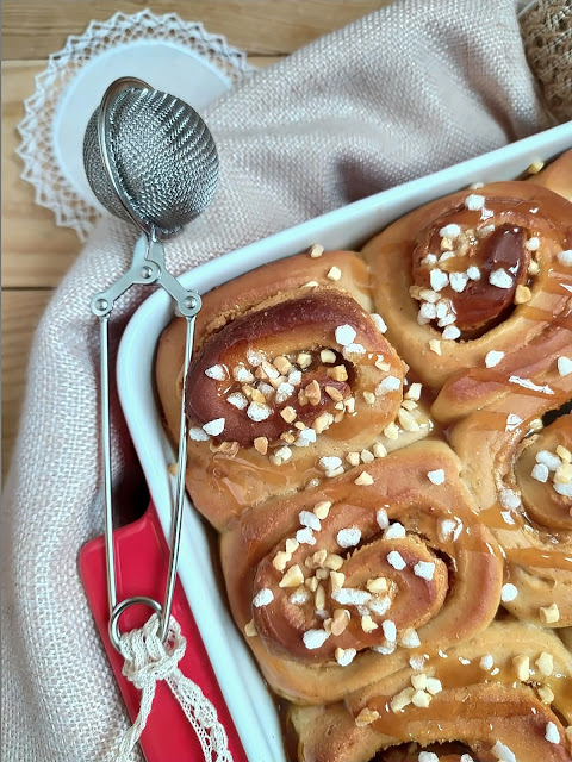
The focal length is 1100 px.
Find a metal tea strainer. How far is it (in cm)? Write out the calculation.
Position in the image: (160, 201)
Endpoints: (117, 644), (150, 87)
Span in pixels = √((150 − 117)² + (644 − 87)²) = 558 px
True span ≈ 17.1 cm
Depth = focal length × true span / span in pixels = 1100 × 17.1 / 558 = 33.7 cm
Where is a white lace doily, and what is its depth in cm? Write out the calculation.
Position in the image: (88, 86)
Endpoints: (22, 174), (200, 24)
Span in pixels = √((200 − 22)² + (174 − 24)²) = 233 px
True span ≈ 8.5 cm
Depth = focal length × true span / span in pixels = 1100 × 8.5 / 233 = 40.1 cm
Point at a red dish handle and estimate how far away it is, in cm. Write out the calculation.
Position in the image: (193, 664)
Endpoints: (117, 531), (196, 760)
Span in pixels = √((196 − 117)² + (760 − 531)²) = 242 px
True span ≈ 7.2 cm
Depth = focal length × true span / span in pixels = 1100 × 7.2 / 242 = 32.7 cm
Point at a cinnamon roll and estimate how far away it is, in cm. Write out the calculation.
Position in the image: (361, 573)
Endpoints: (244, 630), (476, 516)
Span in pixels = √((476 − 244)² + (630 − 516)²) = 258 px
True span ≈ 7.3 cm
Depth = focal length × true span / span in pixels = 1100 × 7.3 / 258 = 31.1 cm
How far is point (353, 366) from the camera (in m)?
0.320
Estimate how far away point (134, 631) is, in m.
0.324
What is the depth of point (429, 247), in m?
0.326
